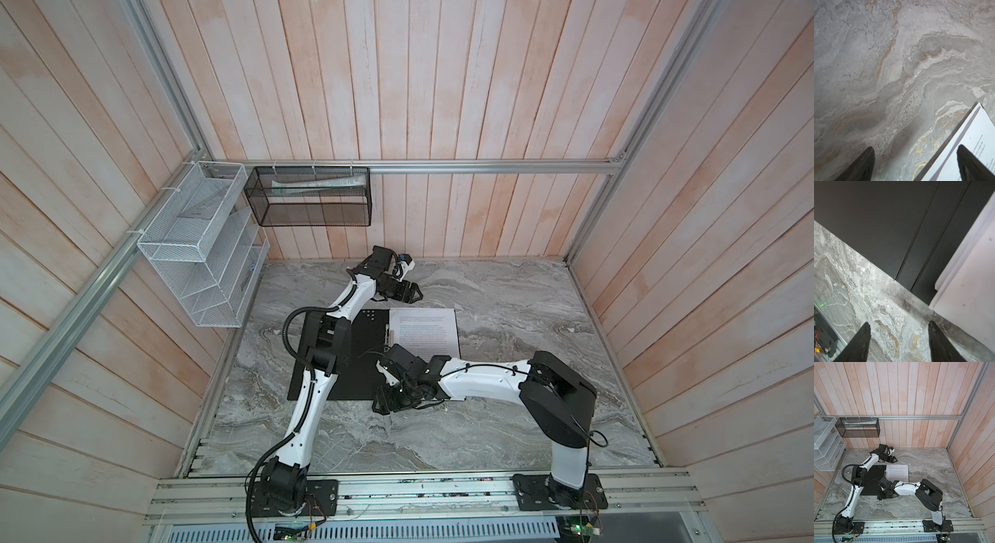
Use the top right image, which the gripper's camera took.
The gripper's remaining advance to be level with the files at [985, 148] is 46 millimetres.
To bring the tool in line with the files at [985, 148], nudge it right.
